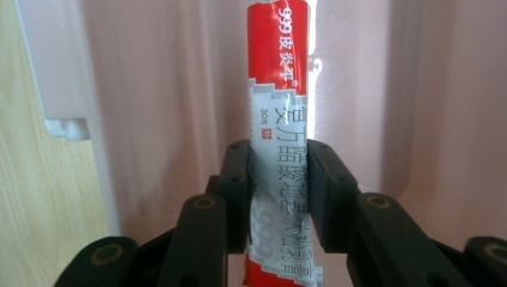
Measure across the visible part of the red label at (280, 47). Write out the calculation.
Real size: about 1.6 cm
Edge pixels: (249, 47), (306, 47)
Apparent size = 306 - 249 = 57 px
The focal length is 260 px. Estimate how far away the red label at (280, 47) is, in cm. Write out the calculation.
Distance from the camera = focal length * real size / apparent size = 260 * 1.6 / 57 = 7.3 cm
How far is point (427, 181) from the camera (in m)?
0.174
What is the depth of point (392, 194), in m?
0.202
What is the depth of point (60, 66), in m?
0.073
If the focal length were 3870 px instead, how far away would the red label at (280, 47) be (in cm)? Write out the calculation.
Distance from the camera = focal length * real size / apparent size = 3870 * 1.6 / 57 = 108.6 cm
